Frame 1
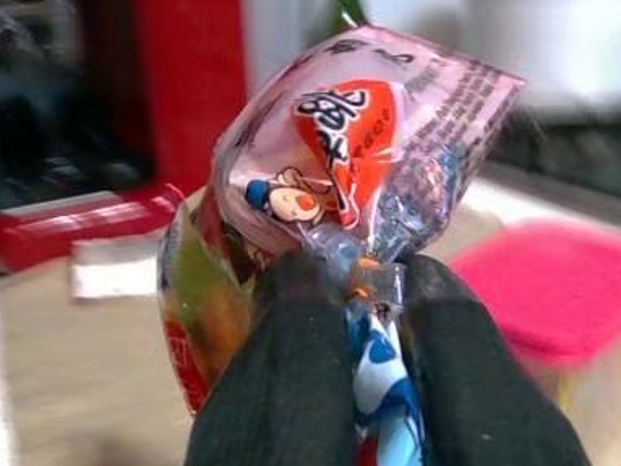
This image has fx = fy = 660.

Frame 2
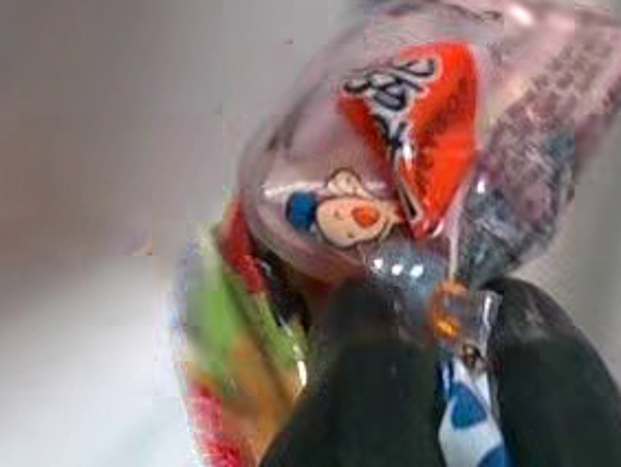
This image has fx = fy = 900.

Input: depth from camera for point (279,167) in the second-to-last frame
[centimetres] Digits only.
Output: 9.6
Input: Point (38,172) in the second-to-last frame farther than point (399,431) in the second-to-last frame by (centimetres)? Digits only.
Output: 35.4
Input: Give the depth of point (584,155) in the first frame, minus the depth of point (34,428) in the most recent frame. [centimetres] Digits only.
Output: 18.5
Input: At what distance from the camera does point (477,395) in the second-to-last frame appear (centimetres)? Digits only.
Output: 6.7
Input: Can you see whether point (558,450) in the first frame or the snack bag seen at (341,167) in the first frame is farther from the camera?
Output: snack bag seen at (341,167) in the first frame
